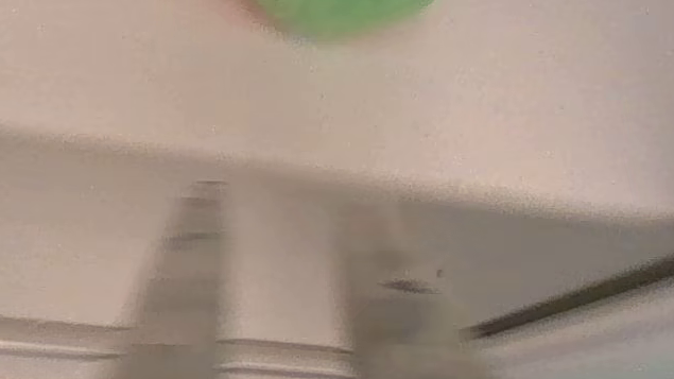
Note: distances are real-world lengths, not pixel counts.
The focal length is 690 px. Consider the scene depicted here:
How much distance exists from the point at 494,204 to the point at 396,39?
101 mm

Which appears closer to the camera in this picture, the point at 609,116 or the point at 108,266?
the point at 609,116

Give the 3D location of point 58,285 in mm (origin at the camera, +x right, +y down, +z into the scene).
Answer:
(-299, 102, 697)

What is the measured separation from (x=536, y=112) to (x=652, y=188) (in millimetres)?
74

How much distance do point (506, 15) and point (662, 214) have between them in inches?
5.44

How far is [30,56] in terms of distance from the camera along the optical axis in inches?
12.08

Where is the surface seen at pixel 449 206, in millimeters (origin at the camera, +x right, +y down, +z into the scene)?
(56, 10, 374)

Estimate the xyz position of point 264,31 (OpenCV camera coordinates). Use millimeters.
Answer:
(-38, -80, 357)

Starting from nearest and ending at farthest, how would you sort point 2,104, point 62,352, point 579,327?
point 2,104 < point 579,327 < point 62,352

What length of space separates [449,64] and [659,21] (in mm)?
154

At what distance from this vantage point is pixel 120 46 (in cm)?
32.5

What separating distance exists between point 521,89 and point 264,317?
450 millimetres

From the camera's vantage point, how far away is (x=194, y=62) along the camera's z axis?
0.336 metres

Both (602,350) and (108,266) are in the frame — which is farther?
(108,266)

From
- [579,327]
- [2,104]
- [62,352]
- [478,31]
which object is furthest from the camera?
[62,352]

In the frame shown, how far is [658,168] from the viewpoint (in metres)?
0.411

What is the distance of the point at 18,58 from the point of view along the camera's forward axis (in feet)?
0.999

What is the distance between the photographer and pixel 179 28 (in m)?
0.340

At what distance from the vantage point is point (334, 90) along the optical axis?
14.09 inches

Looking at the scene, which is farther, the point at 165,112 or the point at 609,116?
the point at 609,116

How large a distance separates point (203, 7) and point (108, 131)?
8.5 centimetres

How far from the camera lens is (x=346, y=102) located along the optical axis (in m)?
0.358

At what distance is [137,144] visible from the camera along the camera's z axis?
0.310 metres
